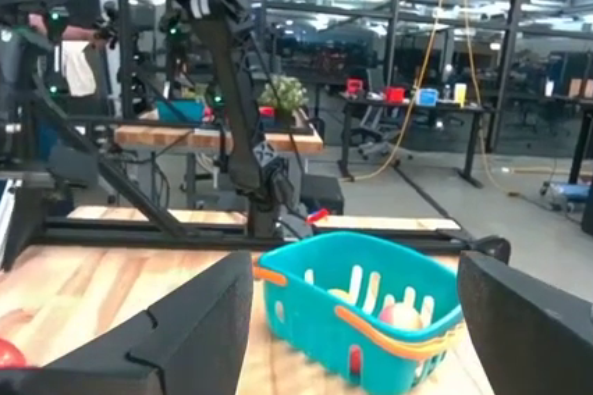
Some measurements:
quick one: wrist camera frame, up or down for the fingers to point at the basket at x=331, y=327

down

How far left or right of the fingertips is the basket at x=331, y=327? Give it in cm. Just the number. Positive means right.

-0.7

How far does the hand need to go straight ahead to be even with the basket at x=331, y=327? Give it in cm. Just the number.

27.5

